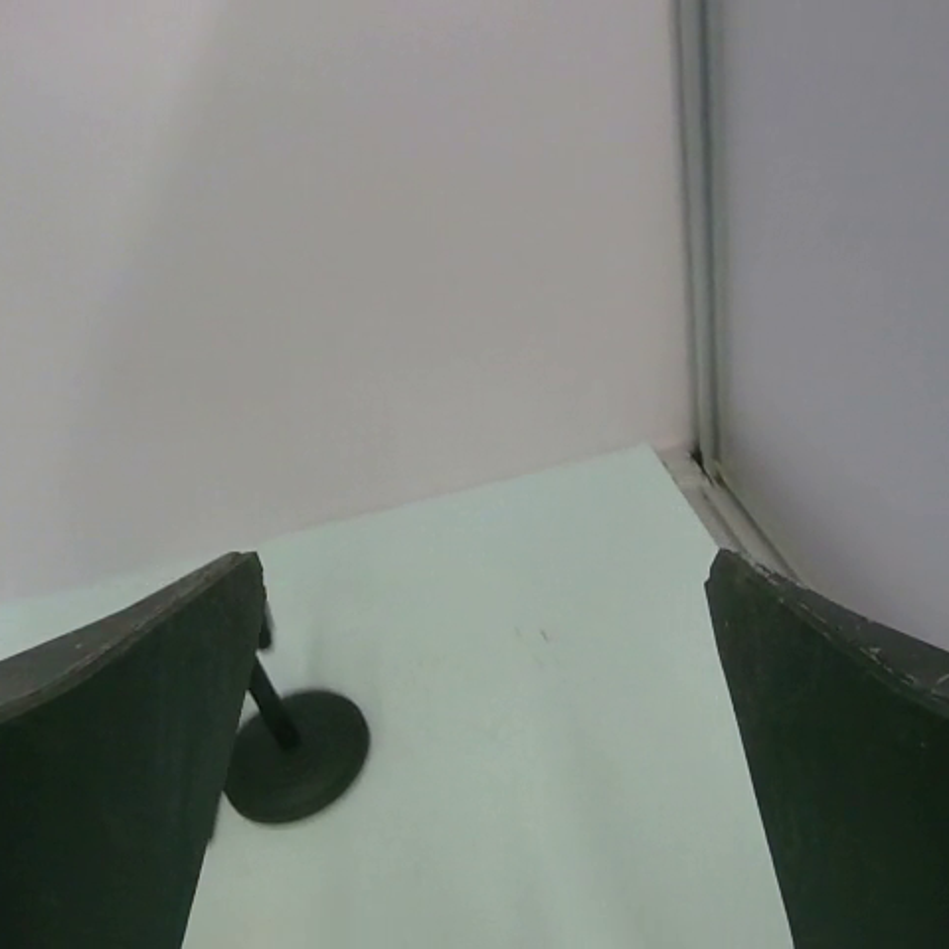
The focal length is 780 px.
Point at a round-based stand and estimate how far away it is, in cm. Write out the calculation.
Location: (279, 781)
Endpoints: (229, 800), (363, 716)
Size in pixels = sqrt((363 - 229)**2 + (800 - 716)**2) = 158 px
True size ~ 11.0 cm
Distance from the camera = focal length * true size / size in pixels = 780 * 11.0 / 158 = 54.3 cm
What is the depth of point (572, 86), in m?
0.624
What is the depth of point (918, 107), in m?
0.417
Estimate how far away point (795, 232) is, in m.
0.569
